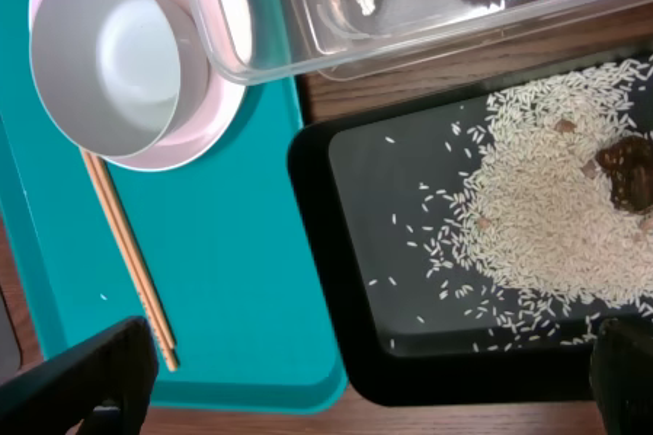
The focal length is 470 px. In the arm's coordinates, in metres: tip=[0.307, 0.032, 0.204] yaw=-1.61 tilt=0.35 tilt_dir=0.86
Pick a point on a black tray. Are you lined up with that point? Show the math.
Black tray: pixel (364, 333)
Spot straight below the gripper: (467, 158)
Gap right in the picture ≈ -0.065 m
Gap up in the picture ≈ -0.128 m
Picture right, in the arm's axes = (cos(yaw), sin(yaw)) = (cos(-1.61), sin(-1.61)) = (-0.039, -0.999)
Picture up, in the arm's axes = (-sin(yaw), cos(yaw)) = (0.999, -0.039)
Move = gap right × picture right + gap up × picture up = -0.065 × (-0.039, -0.999) + (-0.128) × (0.999, -0.039) = (-0.125, 0.070) m
Target = tip + move = (0.307, 0.032) + (-0.125, 0.070) = (0.182, 0.102) m
Length of the move = √((-0.125)² + 0.070²) = 0.143 m
Lined up (within 0.02 m)? 0.143 ≥ 0.02, so no
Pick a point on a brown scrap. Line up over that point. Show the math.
Brown scrap: pixel (633, 172)
Spot straight below the gripper: (467, 158)
Gap right in the picture ≈ 0.087 m
Gap up in the picture ≈ 0.001 m
Picture right, in the arm's axes = (cos(yaw), sin(yaw)) = (cos(-1.61), sin(-1.61)) = (-0.039, -0.999)
Picture up, in the arm's axes = (-sin(yaw), cos(yaw)) = (0.999, -0.039)
Move = gap right × picture right + gap up × picture up = 0.087 × (-0.039, -0.999) + 0.001 × (0.999, -0.039) = (-0.002, -0.087) m
Target = tip + move = (0.307, 0.032) + (-0.002, -0.087) = (0.305, -0.055) m
Length of the move = √((-0.002)² + (-0.087)²) = 0.087 m
Lined up before moving (within 0.02 m)? 0.087 ≥ 0.02, so no
